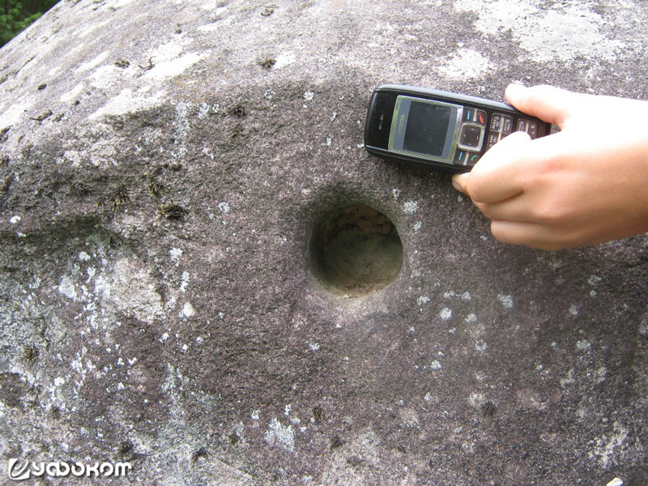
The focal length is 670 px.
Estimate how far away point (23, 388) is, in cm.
43.7
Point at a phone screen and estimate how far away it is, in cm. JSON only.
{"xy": [424, 127], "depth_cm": 35.8}
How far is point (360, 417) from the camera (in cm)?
39.2
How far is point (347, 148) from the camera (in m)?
0.380
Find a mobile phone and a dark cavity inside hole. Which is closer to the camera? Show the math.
Mobile phone: at (439, 126), depth ≈ 35.7 cm
Dark cavity inside hole: at (355, 251), depth ≈ 44.0 cm
Compare the depths: 35.7 < 44.0
Closer to the camera: mobile phone
